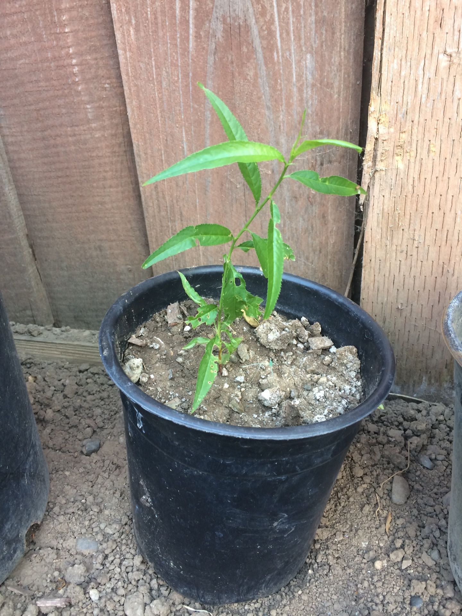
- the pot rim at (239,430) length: 16.5 centimeters
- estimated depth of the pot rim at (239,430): 38.5 centimeters
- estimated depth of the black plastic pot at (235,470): 41.0 centimeters
